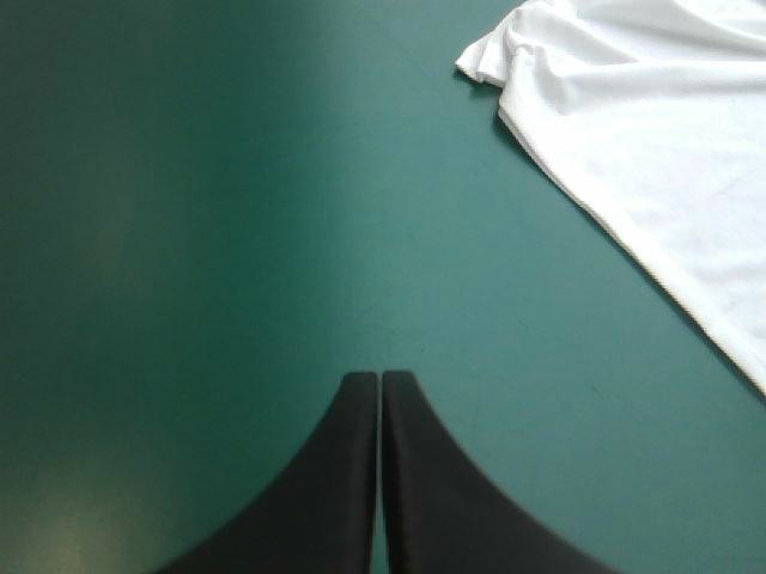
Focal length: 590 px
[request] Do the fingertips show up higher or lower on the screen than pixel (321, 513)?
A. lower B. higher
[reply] B
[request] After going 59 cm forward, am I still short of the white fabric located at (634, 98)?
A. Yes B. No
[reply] B
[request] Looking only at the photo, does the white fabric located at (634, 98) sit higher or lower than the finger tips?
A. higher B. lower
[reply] A
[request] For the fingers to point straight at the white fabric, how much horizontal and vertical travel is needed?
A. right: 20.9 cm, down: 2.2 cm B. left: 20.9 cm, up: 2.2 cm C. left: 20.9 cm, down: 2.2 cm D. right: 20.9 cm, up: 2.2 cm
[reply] D
